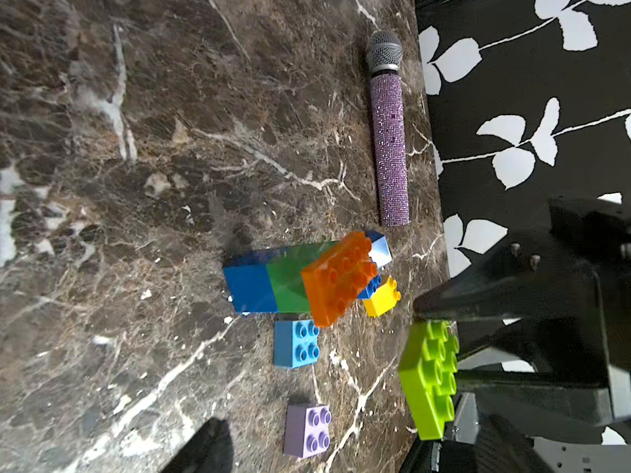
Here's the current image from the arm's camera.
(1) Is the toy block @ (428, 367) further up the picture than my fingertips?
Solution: Yes.
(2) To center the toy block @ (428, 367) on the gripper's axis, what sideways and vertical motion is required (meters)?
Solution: Go 0.034 m right and 0.031 m down.
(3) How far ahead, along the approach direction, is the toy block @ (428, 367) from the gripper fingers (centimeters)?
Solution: 4.9 cm along the approach axis.
